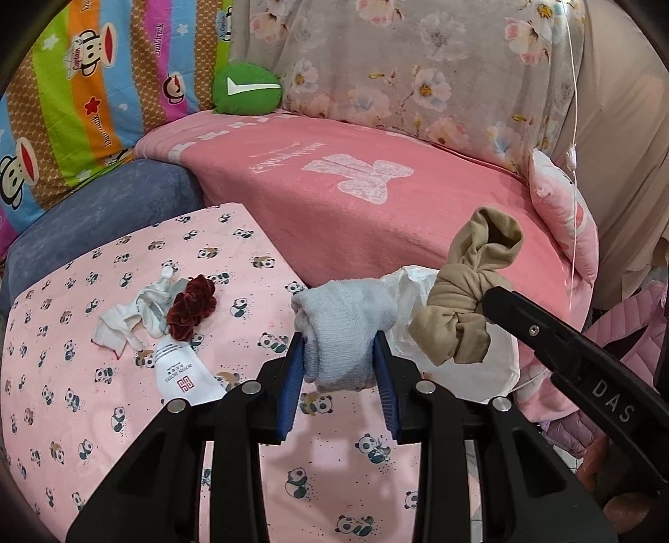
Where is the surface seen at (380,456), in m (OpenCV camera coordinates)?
(0.040, 0.184, 0.210)

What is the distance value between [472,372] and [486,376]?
4.6 cm

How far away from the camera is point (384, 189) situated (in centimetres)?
53.5

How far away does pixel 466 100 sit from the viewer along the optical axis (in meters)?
0.70

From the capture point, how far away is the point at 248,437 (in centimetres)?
5.7

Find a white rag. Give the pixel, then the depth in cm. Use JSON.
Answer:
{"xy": [134, 313], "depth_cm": 24.4}

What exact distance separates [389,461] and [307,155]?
0.67 metres

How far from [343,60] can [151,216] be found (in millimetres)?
930

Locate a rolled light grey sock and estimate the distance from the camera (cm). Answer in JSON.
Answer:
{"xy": [343, 330], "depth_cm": 10.6}

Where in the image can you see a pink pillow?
[565,217]

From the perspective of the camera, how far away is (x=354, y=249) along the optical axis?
1.656ft

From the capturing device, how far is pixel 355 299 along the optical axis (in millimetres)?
117

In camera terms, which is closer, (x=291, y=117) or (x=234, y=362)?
(x=234, y=362)

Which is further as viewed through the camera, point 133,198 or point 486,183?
point 486,183

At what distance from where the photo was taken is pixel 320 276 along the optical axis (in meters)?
0.58

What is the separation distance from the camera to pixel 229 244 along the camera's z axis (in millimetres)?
404

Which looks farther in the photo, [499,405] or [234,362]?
[234,362]

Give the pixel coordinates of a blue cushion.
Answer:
(105, 209)

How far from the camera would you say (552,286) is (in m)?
0.40

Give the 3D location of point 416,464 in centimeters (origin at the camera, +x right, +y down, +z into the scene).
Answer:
(7.8, 19.6, 20.4)

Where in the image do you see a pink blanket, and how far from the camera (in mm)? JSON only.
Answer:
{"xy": [356, 201], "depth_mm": 480}

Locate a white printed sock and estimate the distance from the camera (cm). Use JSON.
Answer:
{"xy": [180, 376], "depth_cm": 22.5}

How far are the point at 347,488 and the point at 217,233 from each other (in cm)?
43.1
